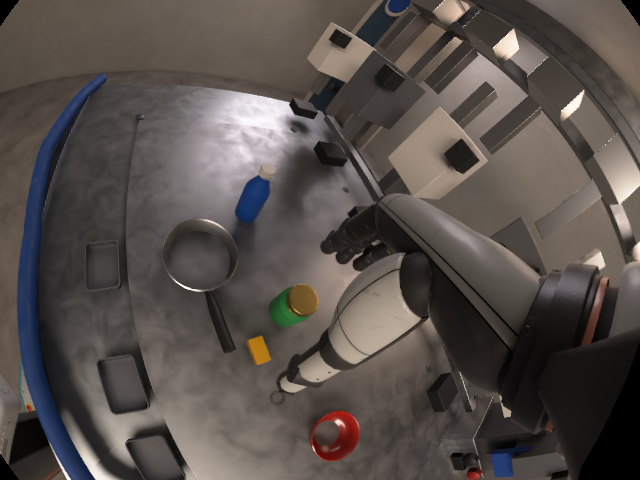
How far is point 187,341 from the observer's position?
12.87 inches

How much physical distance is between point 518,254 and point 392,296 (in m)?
0.392

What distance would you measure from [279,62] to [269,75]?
23.9 centimetres

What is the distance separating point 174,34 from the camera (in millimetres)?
1477

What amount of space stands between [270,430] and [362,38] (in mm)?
1805

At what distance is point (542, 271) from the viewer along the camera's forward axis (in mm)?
274

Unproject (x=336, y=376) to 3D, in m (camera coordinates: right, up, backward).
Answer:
(0.035, -0.292, -0.437)

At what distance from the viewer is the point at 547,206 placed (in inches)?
57.41

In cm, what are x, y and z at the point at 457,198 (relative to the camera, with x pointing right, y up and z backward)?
(154.0, 46.5, -225.6)

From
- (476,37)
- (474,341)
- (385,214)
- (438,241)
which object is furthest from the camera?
(476,37)

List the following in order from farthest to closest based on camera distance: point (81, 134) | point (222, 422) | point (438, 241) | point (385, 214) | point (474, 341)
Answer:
point (81, 134)
point (222, 422)
point (385, 214)
point (438, 241)
point (474, 341)

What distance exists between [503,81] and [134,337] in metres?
3.202

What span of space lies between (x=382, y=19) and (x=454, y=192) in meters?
1.948

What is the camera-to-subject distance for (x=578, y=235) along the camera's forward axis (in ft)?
3.945

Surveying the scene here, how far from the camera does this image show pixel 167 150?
1.573ft

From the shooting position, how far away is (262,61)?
92.50 inches

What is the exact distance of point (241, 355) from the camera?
36.6 centimetres

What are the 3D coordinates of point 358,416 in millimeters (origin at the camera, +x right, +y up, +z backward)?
(85, -391, -406)

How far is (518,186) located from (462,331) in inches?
101.97

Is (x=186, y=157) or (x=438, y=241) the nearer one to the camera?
(x=438, y=241)

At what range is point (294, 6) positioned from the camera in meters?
1.734

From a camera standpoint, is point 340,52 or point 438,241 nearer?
point 438,241
